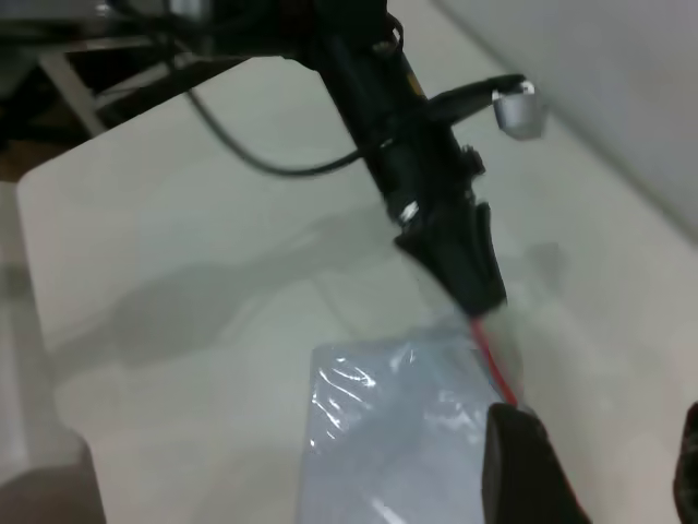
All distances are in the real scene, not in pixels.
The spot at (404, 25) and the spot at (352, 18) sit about 48.3 cm from each other.
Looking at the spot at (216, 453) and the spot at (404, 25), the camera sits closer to the spot at (216, 453).
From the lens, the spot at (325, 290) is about 66.2 cm away.
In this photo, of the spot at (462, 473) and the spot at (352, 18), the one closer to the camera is the spot at (352, 18).
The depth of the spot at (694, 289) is 57.4 cm.
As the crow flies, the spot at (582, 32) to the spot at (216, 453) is 51.0 cm.
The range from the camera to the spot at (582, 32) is 61.7 cm.
